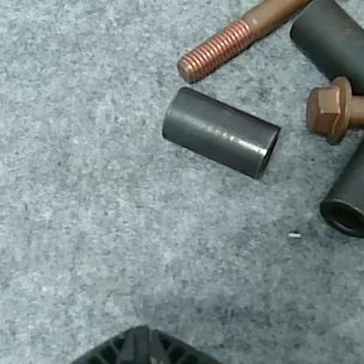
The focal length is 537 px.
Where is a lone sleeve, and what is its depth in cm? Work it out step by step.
Position in the image: (221, 132)
Edges: (167, 109), (271, 154)
Span in pixels = sqrt((271 - 167)^2 + (154 - 109)^2) = 113 px
True span: about 3.5 cm
Depth = focal length * true span / span in pixels = 537 * 3.5 / 113 = 16.6 cm
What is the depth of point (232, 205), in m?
0.17
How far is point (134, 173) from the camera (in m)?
0.18
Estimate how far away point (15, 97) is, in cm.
18.7
